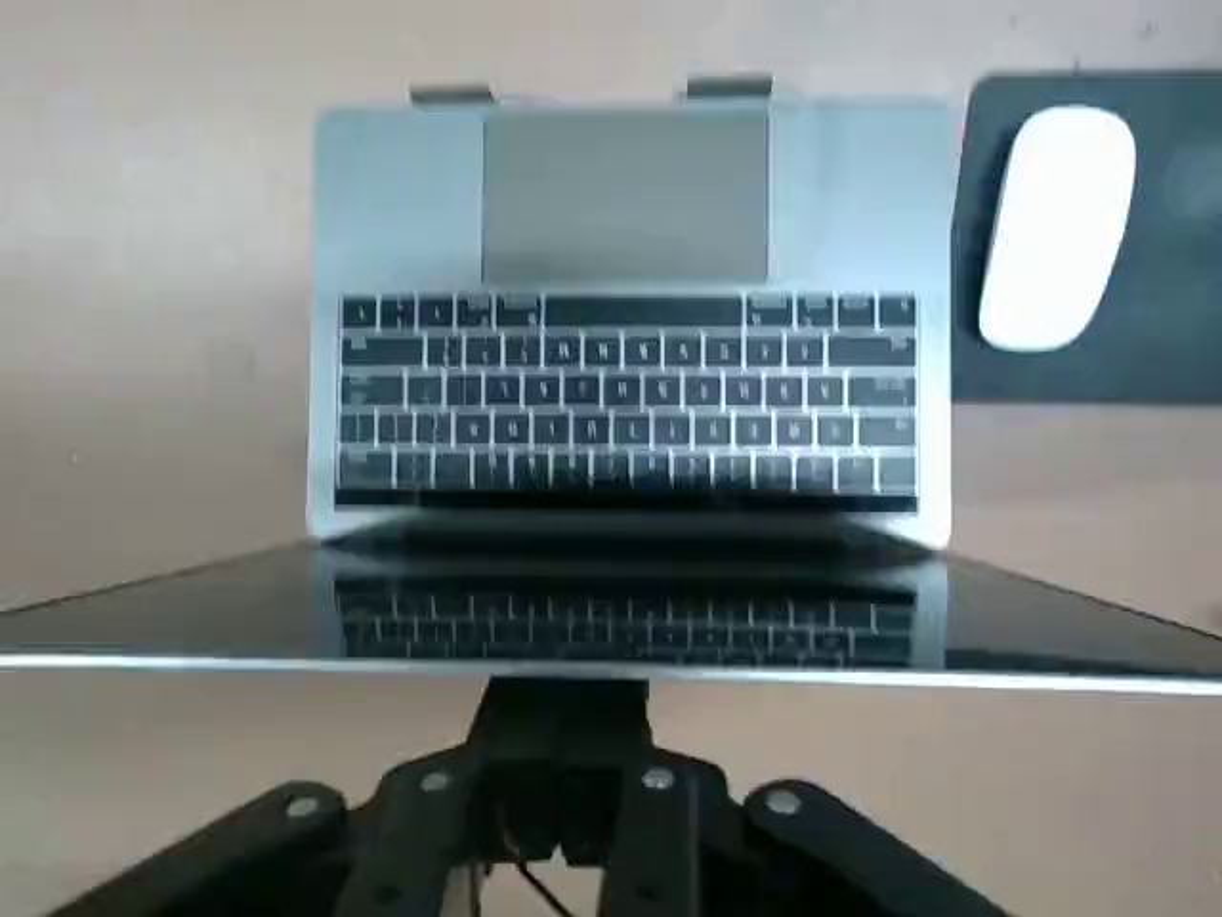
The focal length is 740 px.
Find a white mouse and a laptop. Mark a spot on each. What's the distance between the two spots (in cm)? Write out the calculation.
White mouse: at (1066, 190), depth: about 34.5 cm
Laptop: at (617, 319), depth: about 35.0 cm
Gap across the image: about 22.0 cm
Depth gap = 35.0 - 34.5 = 0.5 cm
Straight-line distance = sqrt(gap across the image^2 + depth gap^2) = sqrt(22.0^2 + 0.5^2) = 22.0 cm
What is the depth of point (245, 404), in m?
0.444
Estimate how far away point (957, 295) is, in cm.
38.8
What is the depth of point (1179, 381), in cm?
39.3
